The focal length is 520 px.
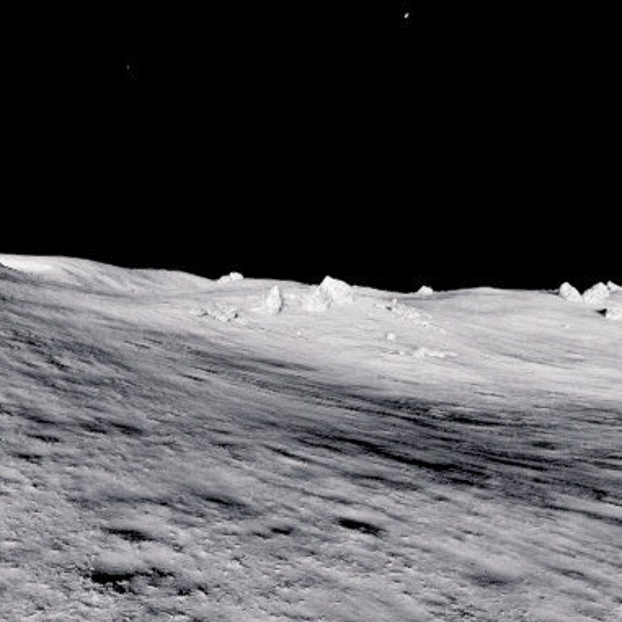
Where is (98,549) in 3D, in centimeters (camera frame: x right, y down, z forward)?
(-273, 306, 612)

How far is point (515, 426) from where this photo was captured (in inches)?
859

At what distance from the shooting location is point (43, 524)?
254 inches

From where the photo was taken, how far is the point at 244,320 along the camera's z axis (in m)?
41.4

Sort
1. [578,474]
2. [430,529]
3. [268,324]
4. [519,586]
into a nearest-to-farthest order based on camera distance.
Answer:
[519,586] < [430,529] < [578,474] < [268,324]

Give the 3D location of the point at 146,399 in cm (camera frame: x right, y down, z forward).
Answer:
(-465, 253, 1415)

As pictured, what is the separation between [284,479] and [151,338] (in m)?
21.6

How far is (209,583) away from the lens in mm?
5842

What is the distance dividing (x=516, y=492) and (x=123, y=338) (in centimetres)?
2124

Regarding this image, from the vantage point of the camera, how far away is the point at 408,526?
8.73 metres

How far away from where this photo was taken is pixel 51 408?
1164 centimetres

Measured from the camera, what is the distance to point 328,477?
10.5 meters

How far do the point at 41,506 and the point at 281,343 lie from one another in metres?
30.5

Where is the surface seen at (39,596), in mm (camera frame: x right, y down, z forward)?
(-2911, 3064, 4984)

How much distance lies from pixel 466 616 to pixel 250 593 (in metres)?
2.75

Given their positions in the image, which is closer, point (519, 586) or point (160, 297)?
point (519, 586)

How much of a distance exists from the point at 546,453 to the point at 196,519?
13.9 metres

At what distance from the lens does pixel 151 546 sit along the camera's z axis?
6.44m

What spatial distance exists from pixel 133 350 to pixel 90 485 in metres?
16.4

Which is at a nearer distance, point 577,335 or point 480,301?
point 577,335

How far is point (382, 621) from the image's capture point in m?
5.77

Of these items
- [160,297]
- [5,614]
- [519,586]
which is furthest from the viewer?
[160,297]
